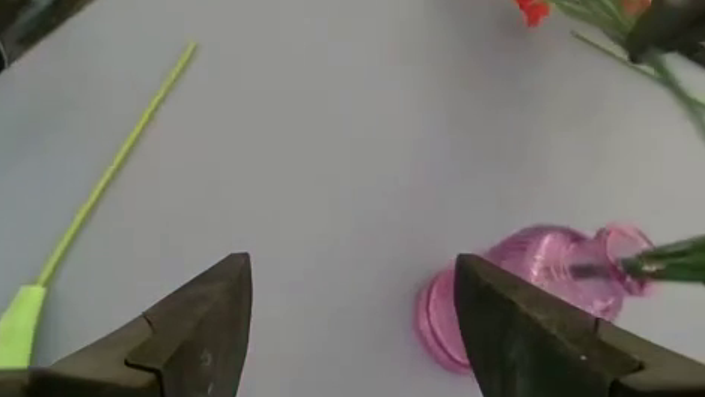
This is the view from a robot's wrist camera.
In camera coordinates, point x=50, y=156 has a depth of 25.5 centimetres.
Of the two, point x=401, y=243 and point x=9, y=141, the farther is point x=401, y=243.
Looking through the camera, point x=373, y=96 is about 36.0 centimetres away.
The distance from the camera to point x=273, y=294 is 26.9 centimetres.
The 3D distance between point x=273, y=294 and point x=521, y=394 comes to 20.3 centimetres.
The distance separating point x=401, y=243 and point x=50, y=156 is roughly 21.5 centimetres.
From the lens, point x=225, y=188 is about 28.6 centimetres away.
